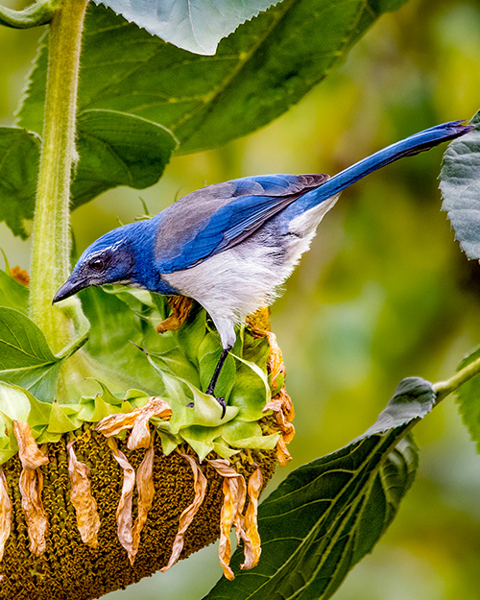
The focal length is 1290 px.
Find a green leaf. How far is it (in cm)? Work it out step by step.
Position in the image: (334, 508)
Edges: (253, 598), (434, 393)
Size in the image = √((434 - 253)² + (598 - 393)²) = 273 px
Actual size ≈ 16.5 cm
Depth = focal length · actual size / size in the image = 1290 · 16.5 / 273 = 78.0 cm
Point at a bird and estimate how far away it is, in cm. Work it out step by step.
Position in the image: (231, 239)
Edges: (53, 300), (470, 127)
Size in the image = √((470 - 53)² + (300 - 127)²) = 451 px
Actual size ≈ 28.4 cm
Depth = focal length · actual size / size in the image = 1290 · 28.4 / 451 = 81.2 cm
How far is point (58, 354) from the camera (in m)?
0.698
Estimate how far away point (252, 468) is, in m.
0.681
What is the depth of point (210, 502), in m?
0.679
